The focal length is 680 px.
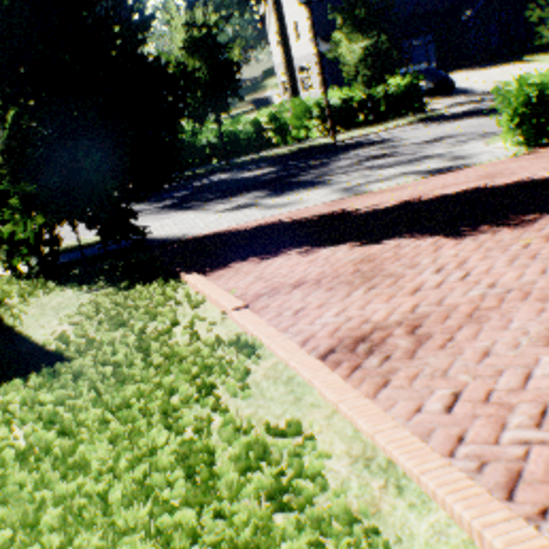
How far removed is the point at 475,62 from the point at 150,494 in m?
49.7

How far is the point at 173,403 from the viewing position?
15.9 ft

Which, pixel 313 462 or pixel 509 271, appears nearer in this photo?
pixel 313 462

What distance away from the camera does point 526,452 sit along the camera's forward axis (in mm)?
3721

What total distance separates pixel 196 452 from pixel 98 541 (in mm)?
948

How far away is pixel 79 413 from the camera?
5.04m

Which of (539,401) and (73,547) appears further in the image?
(539,401)

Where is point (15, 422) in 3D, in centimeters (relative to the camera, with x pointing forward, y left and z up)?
(504, 199, -113)

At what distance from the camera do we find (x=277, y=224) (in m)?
15.0

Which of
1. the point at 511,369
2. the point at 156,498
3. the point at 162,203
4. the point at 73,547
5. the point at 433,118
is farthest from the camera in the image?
the point at 433,118

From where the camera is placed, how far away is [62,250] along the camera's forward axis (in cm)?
1831

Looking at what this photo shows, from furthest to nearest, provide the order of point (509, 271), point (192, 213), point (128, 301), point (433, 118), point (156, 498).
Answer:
point (433, 118) → point (192, 213) → point (128, 301) → point (509, 271) → point (156, 498)

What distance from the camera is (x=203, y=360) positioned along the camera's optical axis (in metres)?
5.86

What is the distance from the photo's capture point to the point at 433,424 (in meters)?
4.15

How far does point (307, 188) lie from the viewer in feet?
65.5

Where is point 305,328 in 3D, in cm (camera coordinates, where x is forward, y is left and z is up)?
(623, -23, -47)

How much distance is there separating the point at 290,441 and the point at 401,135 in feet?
83.5

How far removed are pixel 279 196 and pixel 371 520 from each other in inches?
650

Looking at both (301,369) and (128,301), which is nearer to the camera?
(301,369)

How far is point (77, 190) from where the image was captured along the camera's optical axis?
12158 mm

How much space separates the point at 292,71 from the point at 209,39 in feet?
29.3

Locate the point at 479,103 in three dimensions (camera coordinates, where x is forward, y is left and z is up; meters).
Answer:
(33.32, -9.31, 8.09)

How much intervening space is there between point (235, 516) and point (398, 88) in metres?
33.0
